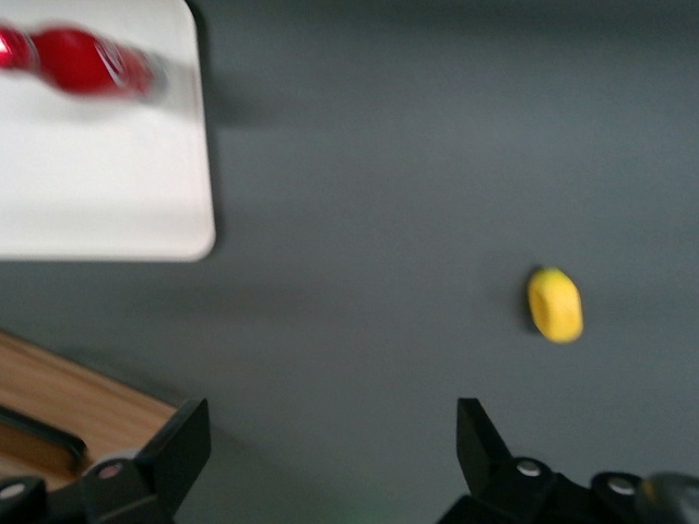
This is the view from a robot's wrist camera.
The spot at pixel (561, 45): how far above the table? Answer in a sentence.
The spot at pixel (561, 45) is 0.000 m above the table.
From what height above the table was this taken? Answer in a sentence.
The camera is 0.454 m above the table.
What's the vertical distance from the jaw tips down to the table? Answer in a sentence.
The fingertips are 0.323 m off the table.
